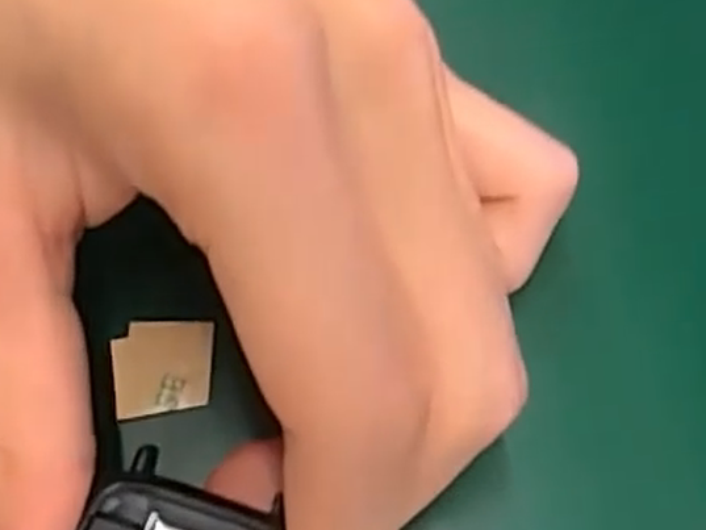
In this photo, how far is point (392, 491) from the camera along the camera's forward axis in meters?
0.129

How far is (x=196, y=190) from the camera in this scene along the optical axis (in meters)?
0.115

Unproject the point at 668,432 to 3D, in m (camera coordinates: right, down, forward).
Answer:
(0.081, 0.043, 0.257)

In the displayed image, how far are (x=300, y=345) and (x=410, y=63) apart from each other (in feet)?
0.133

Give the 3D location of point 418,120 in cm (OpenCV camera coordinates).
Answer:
(0.9, -1.9, 13.2)

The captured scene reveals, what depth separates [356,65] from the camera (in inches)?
4.87

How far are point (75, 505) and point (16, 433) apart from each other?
1.3 centimetres

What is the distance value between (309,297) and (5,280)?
0.047m

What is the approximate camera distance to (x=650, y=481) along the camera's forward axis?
258 millimetres

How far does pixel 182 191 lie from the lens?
116mm

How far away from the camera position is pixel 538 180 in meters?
0.167

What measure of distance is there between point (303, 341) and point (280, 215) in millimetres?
16

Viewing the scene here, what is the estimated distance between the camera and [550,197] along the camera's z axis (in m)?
0.169

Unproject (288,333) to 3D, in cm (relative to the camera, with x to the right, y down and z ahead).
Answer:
(-0.8, 0.8, 12.1)

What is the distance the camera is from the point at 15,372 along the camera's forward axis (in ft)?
0.451

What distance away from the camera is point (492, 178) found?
16.7 centimetres
